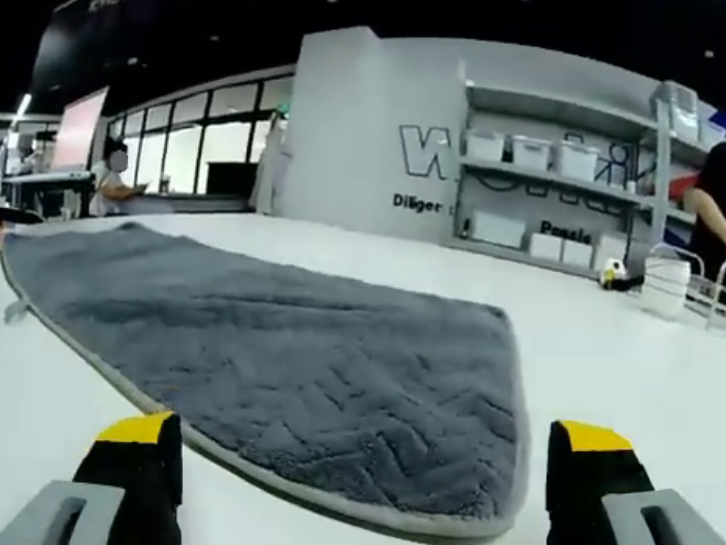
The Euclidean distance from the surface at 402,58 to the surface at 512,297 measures 2.93 meters.
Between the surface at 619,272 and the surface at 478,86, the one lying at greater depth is the surface at 478,86.
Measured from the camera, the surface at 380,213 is 2.87 meters away.
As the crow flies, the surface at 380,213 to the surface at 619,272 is 2.28 meters.
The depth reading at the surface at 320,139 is 2.82 meters.
